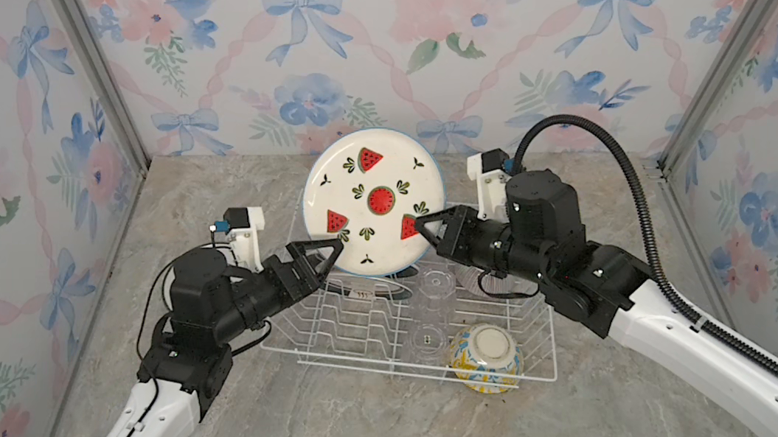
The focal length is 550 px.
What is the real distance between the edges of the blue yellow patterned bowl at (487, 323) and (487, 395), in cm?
11.1
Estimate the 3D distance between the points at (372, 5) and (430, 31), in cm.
11.7
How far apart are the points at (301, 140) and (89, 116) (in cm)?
42.1
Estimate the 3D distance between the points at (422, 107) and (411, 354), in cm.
54.9
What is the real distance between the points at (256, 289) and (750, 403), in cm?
50.7
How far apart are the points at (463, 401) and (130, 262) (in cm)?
67.6
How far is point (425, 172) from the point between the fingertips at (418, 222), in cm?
6.8
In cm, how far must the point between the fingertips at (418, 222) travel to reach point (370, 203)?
7.3
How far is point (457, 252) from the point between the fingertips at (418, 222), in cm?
11.0
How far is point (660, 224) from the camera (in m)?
1.122
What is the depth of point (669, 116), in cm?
116.6
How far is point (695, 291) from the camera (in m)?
1.028
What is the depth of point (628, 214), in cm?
113.8
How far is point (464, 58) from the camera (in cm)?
106.4
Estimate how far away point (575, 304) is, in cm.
53.2
